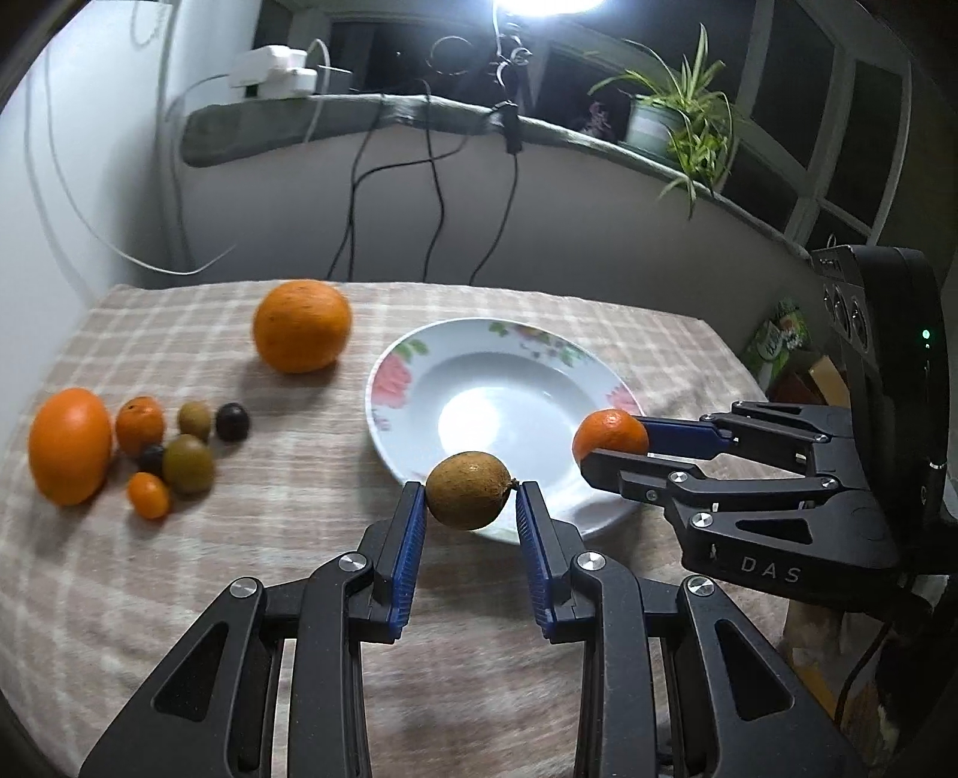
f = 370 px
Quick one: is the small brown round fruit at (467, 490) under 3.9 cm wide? yes
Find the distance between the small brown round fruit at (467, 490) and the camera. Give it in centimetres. roughly 11 cm
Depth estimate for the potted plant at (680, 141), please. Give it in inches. roughly 13 in
